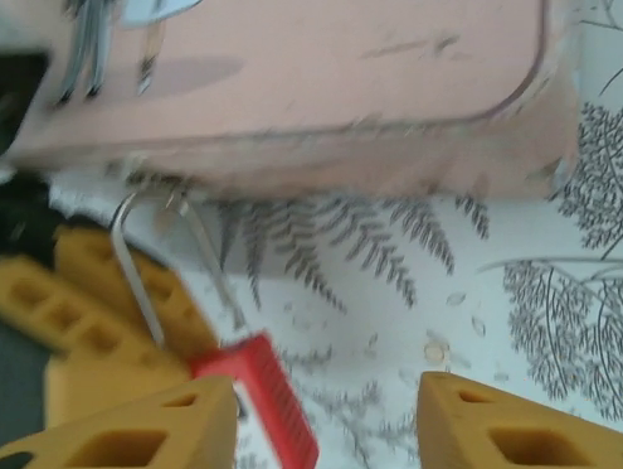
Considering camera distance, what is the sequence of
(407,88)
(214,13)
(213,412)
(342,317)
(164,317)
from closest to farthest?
(213,412) < (407,88) < (214,13) < (164,317) < (342,317)

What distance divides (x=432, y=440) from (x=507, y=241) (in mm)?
107

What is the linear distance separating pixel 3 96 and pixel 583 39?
0.609ft

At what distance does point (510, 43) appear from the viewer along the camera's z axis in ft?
0.317

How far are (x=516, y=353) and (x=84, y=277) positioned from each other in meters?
0.147

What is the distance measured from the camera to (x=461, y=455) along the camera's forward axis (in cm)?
6.7

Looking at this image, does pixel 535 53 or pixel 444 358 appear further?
pixel 444 358

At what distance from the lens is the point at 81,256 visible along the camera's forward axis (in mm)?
164

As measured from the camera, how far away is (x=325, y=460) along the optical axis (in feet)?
0.665

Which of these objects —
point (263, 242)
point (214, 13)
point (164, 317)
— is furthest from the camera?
point (263, 242)

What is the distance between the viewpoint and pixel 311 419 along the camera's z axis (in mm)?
208

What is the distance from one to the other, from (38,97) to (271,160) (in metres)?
0.092

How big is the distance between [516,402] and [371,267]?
0.122 m

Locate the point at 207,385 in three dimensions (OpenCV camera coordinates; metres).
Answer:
(-0.018, 0.026, 0.086)

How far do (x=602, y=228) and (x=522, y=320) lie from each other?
0.130 ft

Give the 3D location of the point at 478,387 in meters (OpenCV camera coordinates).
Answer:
(0.028, 0.026, 0.084)

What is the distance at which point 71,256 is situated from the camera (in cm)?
16.4

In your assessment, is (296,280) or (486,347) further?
(296,280)

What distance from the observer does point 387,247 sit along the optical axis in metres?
0.196

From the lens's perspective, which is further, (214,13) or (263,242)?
(263,242)

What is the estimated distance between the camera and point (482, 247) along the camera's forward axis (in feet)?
0.581

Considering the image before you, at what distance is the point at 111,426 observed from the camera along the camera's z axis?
73 millimetres

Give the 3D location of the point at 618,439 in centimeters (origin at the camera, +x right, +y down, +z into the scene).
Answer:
(4.2, 2.8, 6.6)
